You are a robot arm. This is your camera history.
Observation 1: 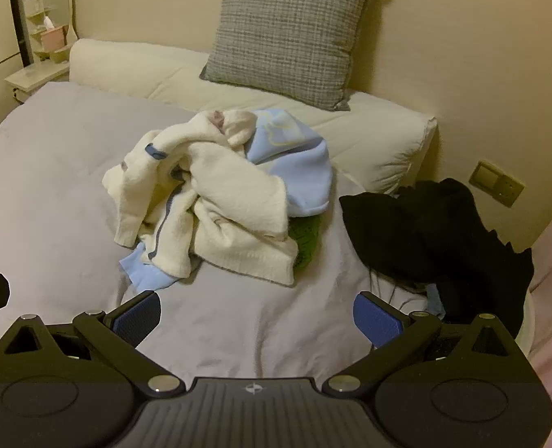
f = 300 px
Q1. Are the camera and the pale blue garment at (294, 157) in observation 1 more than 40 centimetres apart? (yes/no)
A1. yes

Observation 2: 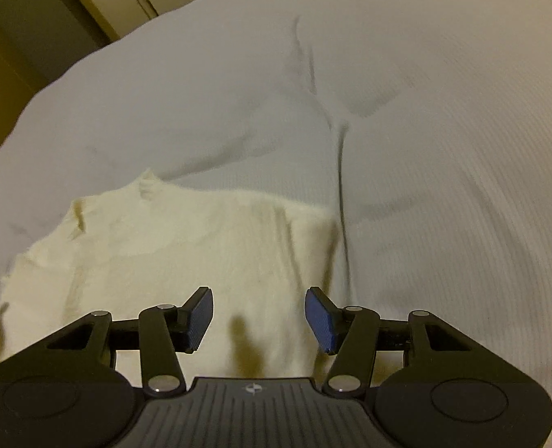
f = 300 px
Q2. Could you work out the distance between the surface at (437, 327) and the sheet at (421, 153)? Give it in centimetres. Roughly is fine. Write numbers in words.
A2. fourteen centimetres

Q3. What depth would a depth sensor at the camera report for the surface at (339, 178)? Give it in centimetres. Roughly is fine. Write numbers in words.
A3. twenty-four centimetres

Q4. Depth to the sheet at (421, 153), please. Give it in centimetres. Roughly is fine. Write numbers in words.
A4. nineteen centimetres

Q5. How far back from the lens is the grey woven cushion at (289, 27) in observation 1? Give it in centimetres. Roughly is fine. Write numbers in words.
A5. sixty centimetres

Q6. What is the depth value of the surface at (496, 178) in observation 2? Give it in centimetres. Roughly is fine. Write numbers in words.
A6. fifteen centimetres

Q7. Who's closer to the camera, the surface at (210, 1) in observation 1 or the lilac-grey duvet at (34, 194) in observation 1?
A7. the lilac-grey duvet at (34, 194) in observation 1

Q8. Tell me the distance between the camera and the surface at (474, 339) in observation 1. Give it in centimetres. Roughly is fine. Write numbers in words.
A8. seven centimetres

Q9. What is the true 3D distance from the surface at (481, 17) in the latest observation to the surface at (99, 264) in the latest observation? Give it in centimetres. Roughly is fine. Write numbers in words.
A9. forty-seven centimetres

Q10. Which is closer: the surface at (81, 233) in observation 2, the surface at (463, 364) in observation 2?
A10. the surface at (463, 364) in observation 2

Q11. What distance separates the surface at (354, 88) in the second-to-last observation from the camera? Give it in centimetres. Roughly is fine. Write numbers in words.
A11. seventy-six centimetres

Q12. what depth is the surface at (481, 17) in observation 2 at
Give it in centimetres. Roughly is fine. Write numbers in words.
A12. nineteen centimetres

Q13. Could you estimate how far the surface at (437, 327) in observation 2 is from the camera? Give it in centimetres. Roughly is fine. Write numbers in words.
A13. eight centimetres

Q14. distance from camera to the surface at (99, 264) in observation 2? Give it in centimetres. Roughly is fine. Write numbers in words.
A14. thirty centimetres

